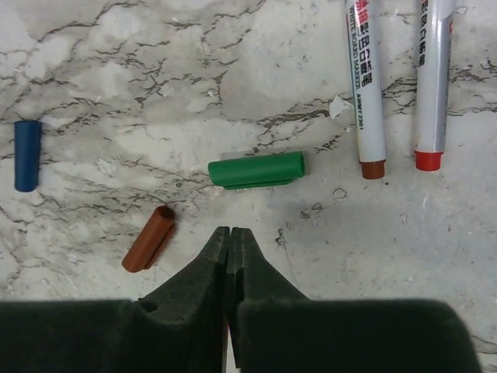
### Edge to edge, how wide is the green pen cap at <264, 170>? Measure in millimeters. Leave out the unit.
14

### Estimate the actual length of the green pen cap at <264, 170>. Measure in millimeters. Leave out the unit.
42

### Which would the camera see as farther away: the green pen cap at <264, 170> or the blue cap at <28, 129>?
blue cap

